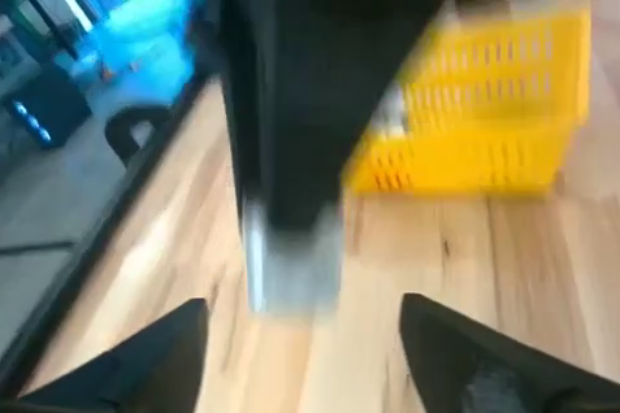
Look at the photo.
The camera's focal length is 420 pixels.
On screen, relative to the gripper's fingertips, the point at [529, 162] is higher.
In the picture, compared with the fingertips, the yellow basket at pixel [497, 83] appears higher.
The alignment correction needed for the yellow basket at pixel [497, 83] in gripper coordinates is 14.8 cm right and 5.7 cm up.
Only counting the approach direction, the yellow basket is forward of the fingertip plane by 21.7 cm.
